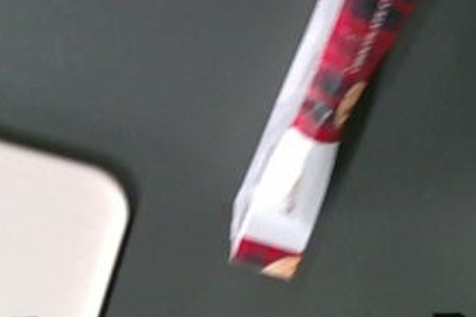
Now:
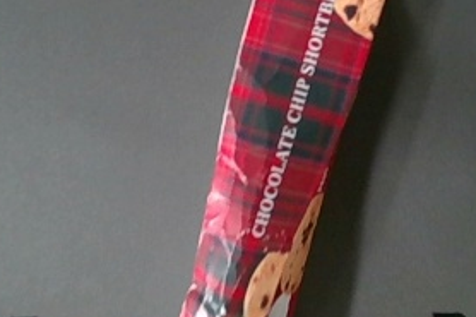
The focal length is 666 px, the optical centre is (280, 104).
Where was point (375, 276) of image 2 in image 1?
[381, 108]
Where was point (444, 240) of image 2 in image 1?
[427, 89]
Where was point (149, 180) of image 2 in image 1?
[243, 32]
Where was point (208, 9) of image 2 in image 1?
out of view
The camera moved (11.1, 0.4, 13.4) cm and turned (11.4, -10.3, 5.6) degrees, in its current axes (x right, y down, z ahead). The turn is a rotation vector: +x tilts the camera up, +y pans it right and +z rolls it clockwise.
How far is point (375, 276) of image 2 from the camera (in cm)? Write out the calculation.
In image 1: (381, 108)
Lens distortion: small
Corrected for the turn = (381, 108) rotated by (-11.4, 10.3, -5.6) degrees = (519, 229)
Parallax in x = 519 - 375 = 144 px
Pixels from centre = 519 - 280 = 239 px
Depth = (focal length * move right - pixels from centre * move ahead) / parallax = (666 * 11.1 - 239 * 13.4) / 144 = (7392.6 - 3202.6) / 144 = 4190 / 144 = 29.1 cm
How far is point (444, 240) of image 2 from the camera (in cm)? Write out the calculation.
In image 1: (427, 89)
Lens distortion: small
Corrected for the turn = (427, 89) rotated by (-11.4, 10.3, -5.6) degrees = (567, 204)
Parallax in x = 567 - 444 = 123 px
Pixels from centre = 567 - 280 = 287 px
Depth = (focal length * move right - pixels from centre * move ahead) / parallax = (666 * 11.1 - 287 * 13.4) / 123 = (7392.6 - 3845.8) / 123 = 3546.8 / 123 = 28.8 cm
